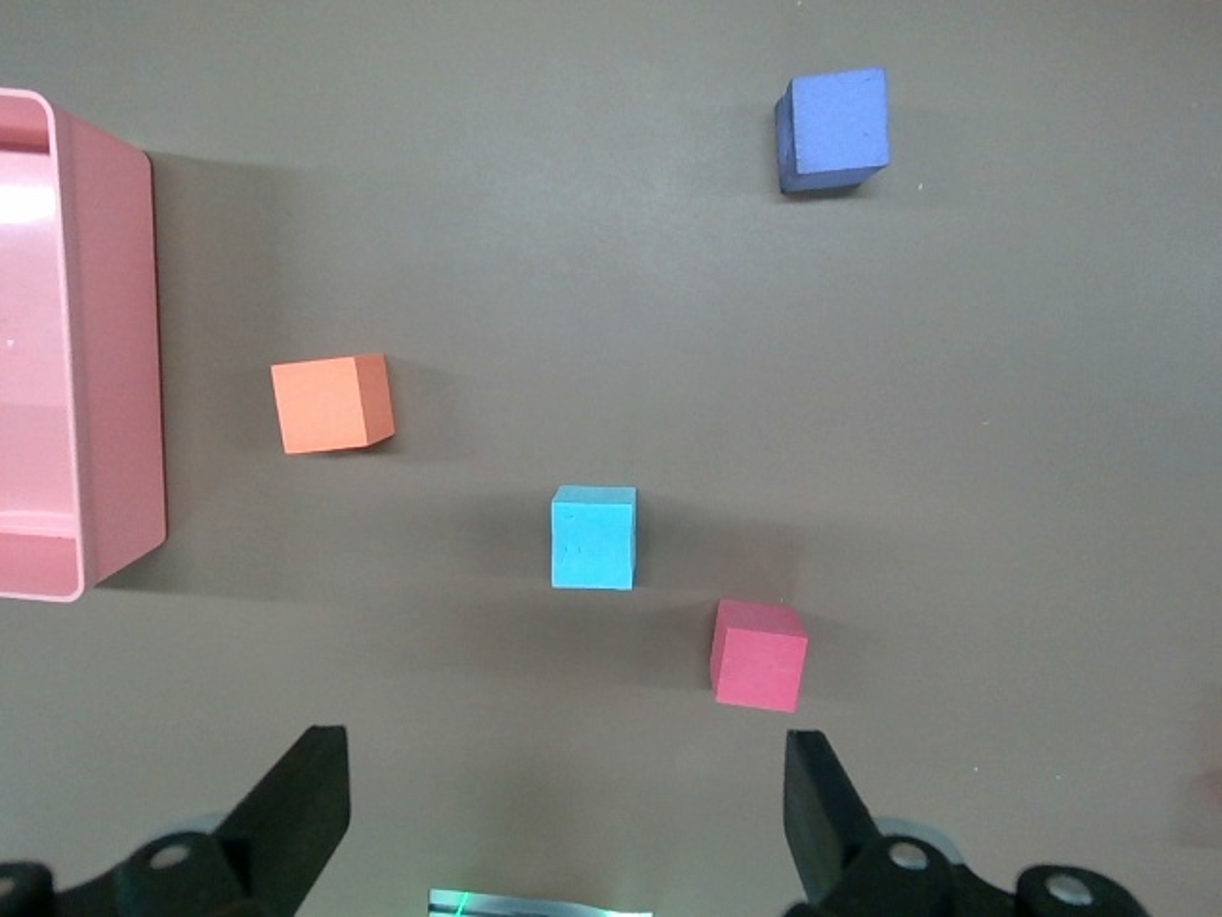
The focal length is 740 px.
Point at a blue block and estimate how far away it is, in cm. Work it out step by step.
Pixel: (833, 144)
Edges: (828, 76), (837, 186)
Size in pixels = √((837 - 828)² + (186 - 76)²) = 110 px
Actual size ≈ 6.8 cm
Distance from the camera = focal length × actual size / size in pixels = 740 × 6.8 / 110 = 45.7 cm
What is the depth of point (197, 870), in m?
0.100
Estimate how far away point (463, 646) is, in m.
0.599
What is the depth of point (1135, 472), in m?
0.556
